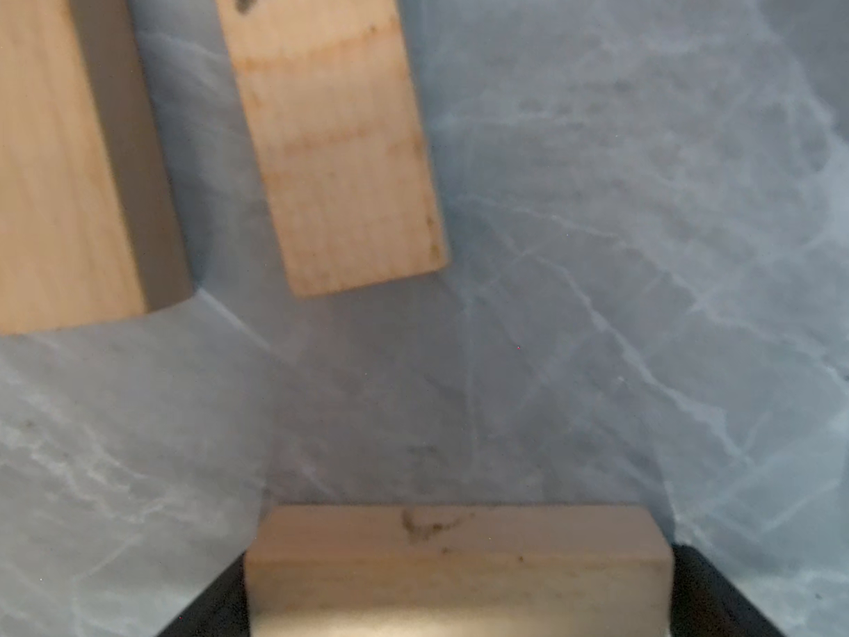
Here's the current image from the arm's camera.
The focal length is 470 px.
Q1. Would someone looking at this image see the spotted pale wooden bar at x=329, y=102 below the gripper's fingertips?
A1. No.

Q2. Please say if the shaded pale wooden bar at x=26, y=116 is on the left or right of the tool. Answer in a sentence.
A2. Pretty sure it's left.

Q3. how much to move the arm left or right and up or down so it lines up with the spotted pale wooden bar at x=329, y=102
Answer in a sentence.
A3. You'd go 18 mm to the left and 82 mm up.

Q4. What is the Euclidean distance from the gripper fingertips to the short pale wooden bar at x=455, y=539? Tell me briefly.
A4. Something like 14 mm.

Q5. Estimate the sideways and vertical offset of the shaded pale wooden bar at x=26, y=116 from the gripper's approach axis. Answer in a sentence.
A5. In the tool frame, pointing the fingers straight at the shaded pale wooden bar at x=26, y=116 calls for a shift of 61 mm to the left and 80 mm up.

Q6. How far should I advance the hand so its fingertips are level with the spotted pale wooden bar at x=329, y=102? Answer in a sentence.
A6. I'd say 9 mm.

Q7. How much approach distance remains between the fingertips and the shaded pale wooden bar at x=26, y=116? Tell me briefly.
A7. About 9 mm, forward only.

